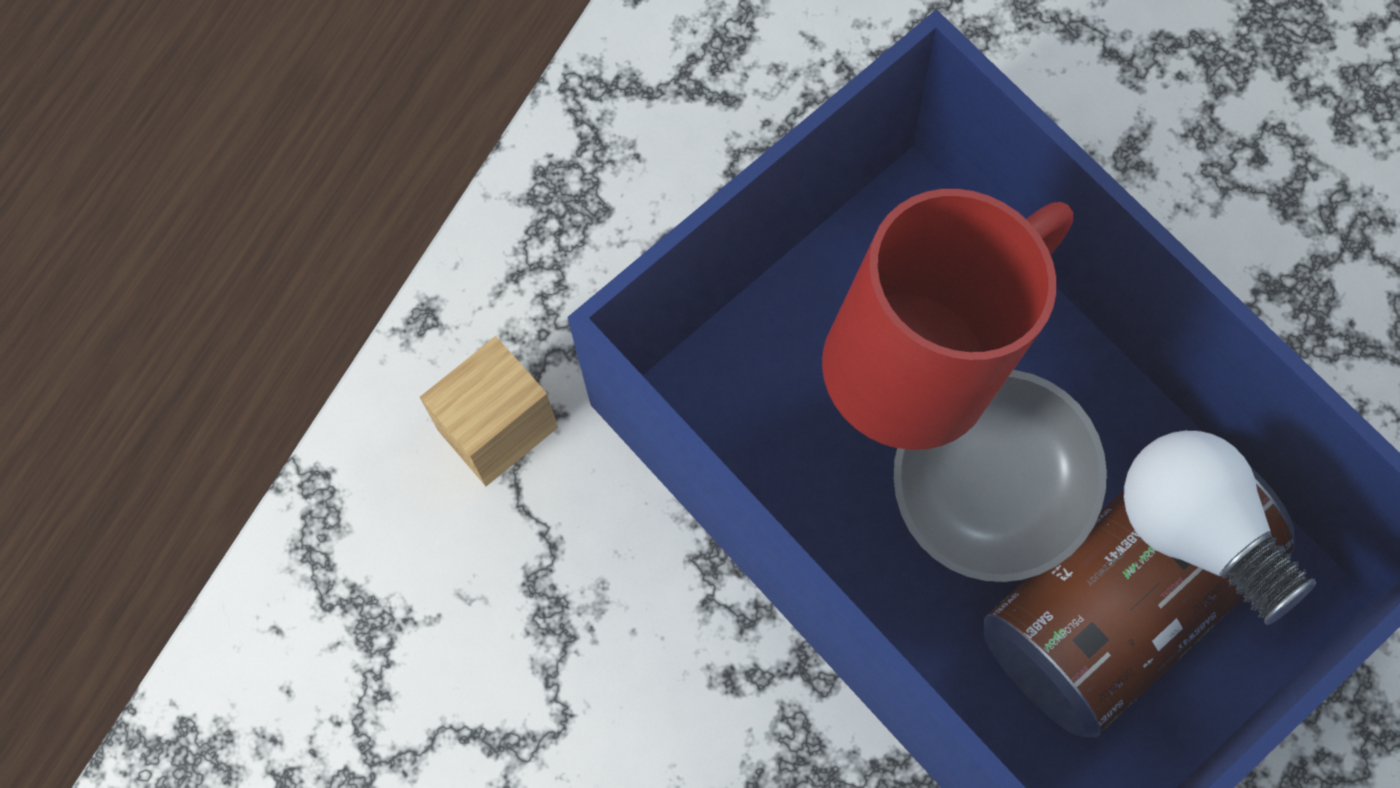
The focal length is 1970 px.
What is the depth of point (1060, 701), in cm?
79.3
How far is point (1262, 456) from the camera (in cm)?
83.9
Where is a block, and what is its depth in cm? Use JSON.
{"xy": [490, 410], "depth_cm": 83.2}
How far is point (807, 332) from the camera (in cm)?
89.1
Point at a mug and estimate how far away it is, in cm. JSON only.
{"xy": [952, 300], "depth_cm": 80.6}
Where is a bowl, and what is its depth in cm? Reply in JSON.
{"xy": [1007, 485], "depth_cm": 82.4}
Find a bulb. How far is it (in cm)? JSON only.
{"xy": [1212, 518], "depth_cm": 74.8}
